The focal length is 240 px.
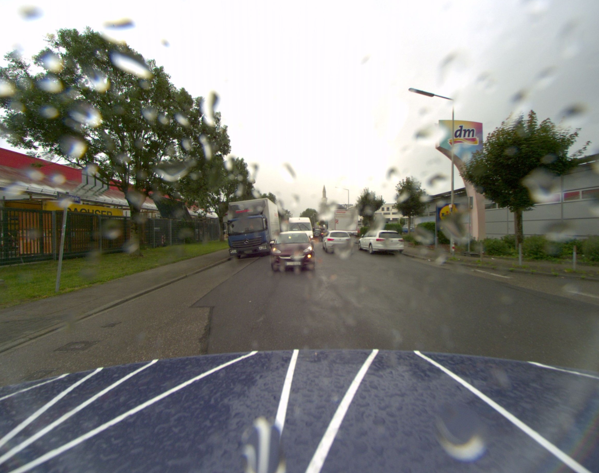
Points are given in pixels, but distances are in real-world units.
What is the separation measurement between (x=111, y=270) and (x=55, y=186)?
2081cm

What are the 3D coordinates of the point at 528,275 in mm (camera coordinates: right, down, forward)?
(7381, 1263, 7741)

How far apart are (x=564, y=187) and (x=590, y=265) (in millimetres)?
9486

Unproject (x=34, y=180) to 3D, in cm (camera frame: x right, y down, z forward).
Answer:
(-2694, -566, 2336)

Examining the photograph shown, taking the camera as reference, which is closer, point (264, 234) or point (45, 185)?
point (264, 234)

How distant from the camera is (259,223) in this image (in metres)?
14.8

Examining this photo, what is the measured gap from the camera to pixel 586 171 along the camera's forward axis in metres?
13.4

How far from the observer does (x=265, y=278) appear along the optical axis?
8.16 metres

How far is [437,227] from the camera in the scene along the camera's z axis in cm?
1561

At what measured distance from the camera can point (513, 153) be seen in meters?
10.7

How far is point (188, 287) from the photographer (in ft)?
24.2

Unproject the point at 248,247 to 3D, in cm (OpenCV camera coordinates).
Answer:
(-295, 63, 1348)

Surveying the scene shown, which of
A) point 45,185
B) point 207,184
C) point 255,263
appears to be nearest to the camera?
point 255,263

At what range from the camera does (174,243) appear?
21.6m

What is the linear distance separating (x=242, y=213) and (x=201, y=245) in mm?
11503

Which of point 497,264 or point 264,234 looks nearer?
point 497,264

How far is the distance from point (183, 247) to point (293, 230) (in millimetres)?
10301

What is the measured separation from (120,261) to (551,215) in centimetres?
2589

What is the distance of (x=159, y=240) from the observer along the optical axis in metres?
21.1

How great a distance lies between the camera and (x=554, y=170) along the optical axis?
10721mm

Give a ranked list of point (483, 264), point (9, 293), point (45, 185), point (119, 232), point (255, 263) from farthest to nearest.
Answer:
1. point (45, 185)
2. point (119, 232)
3. point (255, 263)
4. point (483, 264)
5. point (9, 293)

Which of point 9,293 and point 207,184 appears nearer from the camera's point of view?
point 9,293

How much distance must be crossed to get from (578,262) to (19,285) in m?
18.7
